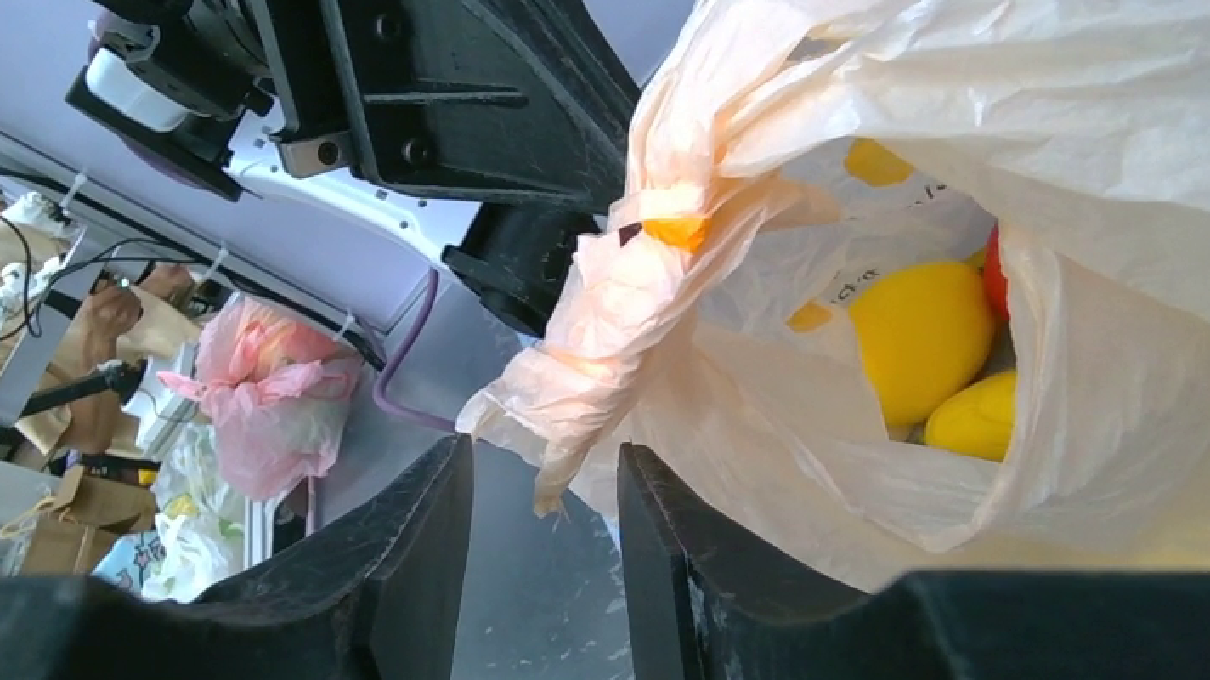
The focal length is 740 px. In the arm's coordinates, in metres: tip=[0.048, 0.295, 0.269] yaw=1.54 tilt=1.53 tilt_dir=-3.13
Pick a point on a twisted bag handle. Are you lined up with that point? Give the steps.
Twisted bag handle: pixel (595, 339)
Going straight down, the gripper lands at: (537, 459)
Gap right in the picture ~ 0.026 m
Gap up in the picture ~ 0.012 m
Picture right, in the arm's axes = (cos(yaw), sin(yaw)) = (cos(1.54), sin(1.54)) = (0.031, 1.000)
Picture up, in the arm's axes = (-sin(yaw), cos(yaw)) = (-1.000, 0.031)
Move = gap right * picture right + gap up * picture up = 0.026 * (0.031, 1.000) + 0.012 * (-1.000, 0.031) = (-0.011, 0.026) m
New position = tip + move = (0.048, 0.295) + (-0.011, 0.026) = (0.037, 0.321) m
Length of the move = sqrt((-0.011)**2 + 0.026**2) = 0.028 m
Lined up (within 0.02 m)? 0.028 >= 0.02, so no
